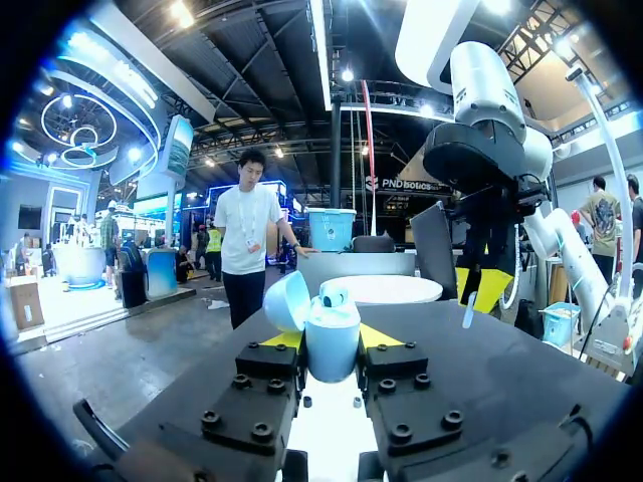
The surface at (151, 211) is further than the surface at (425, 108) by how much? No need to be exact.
4 ft
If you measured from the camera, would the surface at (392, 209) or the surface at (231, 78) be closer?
the surface at (231, 78)
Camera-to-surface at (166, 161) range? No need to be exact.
7 ft
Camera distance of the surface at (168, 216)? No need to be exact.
9 ft
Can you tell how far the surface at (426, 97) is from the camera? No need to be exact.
9 ft
